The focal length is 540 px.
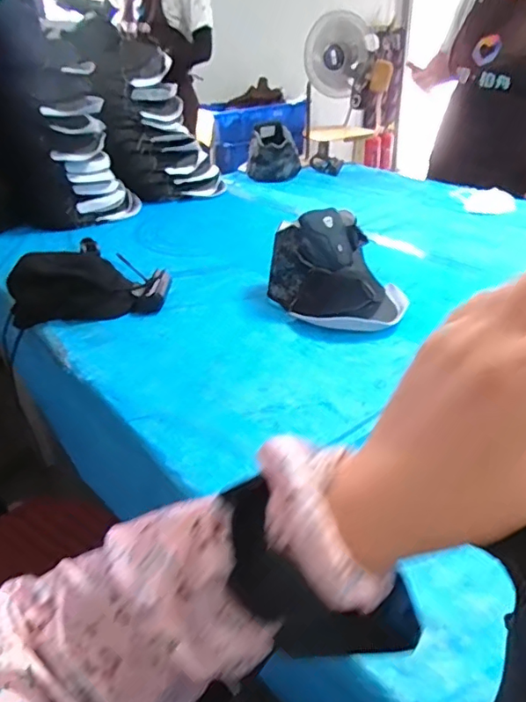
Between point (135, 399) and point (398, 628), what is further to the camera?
point (135, 399)

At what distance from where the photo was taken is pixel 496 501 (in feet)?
0.64

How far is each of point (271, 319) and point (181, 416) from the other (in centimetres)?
27.5

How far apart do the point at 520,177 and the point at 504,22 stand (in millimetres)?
402

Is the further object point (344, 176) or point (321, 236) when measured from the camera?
point (344, 176)

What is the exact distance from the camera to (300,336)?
86.8 centimetres

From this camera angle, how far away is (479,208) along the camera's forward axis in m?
1.35

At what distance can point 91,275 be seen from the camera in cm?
100.8

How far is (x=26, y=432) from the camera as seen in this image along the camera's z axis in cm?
173.1

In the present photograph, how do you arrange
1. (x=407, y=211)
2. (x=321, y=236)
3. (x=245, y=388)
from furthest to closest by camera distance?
(x=407, y=211)
(x=321, y=236)
(x=245, y=388)

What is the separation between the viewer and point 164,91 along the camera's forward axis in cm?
159.3

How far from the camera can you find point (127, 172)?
1.57 m

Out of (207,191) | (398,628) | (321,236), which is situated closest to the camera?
(398,628)

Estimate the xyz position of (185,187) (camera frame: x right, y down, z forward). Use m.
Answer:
(-0.233, -0.488, 1.624)

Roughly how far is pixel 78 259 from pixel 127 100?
782 mm

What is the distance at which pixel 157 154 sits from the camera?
5.178 ft

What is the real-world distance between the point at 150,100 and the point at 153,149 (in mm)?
131

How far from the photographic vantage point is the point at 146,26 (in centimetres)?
240.8

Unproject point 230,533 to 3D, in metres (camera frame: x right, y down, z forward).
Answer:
(-0.015, 0.081, 0.240)

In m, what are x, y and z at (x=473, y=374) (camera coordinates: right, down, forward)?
(0.076, 0.008, 0.197)

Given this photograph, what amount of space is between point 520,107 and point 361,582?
5.199 feet

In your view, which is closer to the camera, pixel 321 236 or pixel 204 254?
pixel 321 236

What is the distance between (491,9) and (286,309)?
43.77 inches
